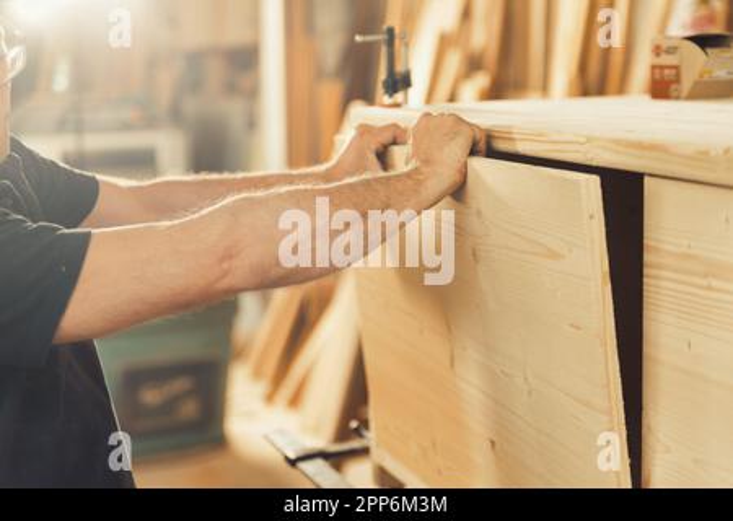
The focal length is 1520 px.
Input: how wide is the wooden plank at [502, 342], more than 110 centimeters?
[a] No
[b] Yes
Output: [a]
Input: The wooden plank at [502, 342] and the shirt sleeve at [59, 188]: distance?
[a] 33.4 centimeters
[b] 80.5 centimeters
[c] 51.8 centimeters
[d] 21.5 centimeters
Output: [b]
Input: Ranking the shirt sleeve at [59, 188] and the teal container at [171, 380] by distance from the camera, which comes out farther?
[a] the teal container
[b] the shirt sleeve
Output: [a]
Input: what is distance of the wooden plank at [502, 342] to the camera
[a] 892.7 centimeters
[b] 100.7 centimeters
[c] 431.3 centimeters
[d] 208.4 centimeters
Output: [d]
